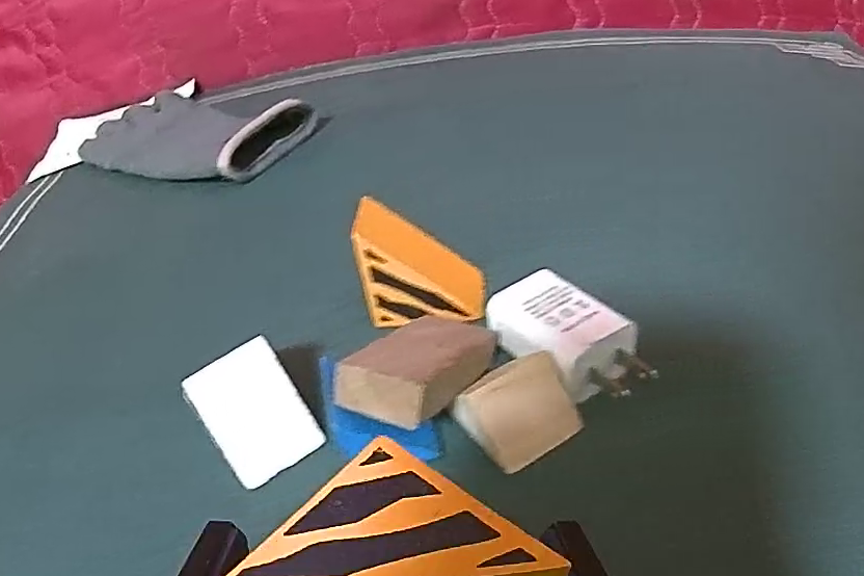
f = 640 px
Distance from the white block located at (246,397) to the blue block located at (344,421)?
0.038m

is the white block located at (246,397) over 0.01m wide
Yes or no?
Yes.

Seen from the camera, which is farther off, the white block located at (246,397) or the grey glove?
The grey glove, by depth.

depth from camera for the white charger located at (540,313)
I'd estimate 0.202m.

